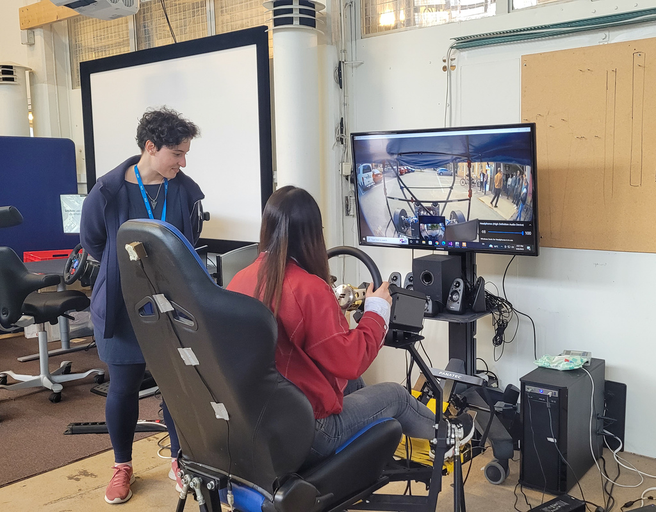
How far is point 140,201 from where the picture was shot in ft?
7.84

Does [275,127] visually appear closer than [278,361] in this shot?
No

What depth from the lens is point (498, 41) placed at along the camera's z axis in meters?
2.94

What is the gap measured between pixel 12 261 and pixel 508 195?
8.70 ft

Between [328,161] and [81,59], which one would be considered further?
[81,59]

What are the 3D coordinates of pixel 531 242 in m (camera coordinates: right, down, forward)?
(0.87, -0.06, 2.66)

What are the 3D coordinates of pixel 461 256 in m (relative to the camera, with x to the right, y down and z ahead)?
(0.62, 0.00, 2.91)

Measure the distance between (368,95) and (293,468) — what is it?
2487 mm

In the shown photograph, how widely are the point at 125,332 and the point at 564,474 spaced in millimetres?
1796

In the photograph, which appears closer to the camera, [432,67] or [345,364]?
[345,364]

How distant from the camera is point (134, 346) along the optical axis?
7.72 ft

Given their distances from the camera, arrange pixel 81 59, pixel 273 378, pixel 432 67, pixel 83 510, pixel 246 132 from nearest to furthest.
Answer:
1. pixel 273 378
2. pixel 83 510
3. pixel 432 67
4. pixel 246 132
5. pixel 81 59

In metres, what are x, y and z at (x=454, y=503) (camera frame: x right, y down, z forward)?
(0.37, 0.73, 1.84)

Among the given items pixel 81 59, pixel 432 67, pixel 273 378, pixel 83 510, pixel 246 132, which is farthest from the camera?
pixel 81 59

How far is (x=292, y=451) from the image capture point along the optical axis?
147 centimetres

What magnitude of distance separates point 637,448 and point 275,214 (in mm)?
2145

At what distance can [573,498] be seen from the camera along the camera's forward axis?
2.25 m

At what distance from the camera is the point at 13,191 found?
497 cm

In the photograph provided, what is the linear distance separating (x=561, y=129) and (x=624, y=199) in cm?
42

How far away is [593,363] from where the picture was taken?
9.00 ft

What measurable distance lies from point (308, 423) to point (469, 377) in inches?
37.3

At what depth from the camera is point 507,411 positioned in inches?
112

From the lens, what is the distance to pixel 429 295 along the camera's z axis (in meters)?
2.83
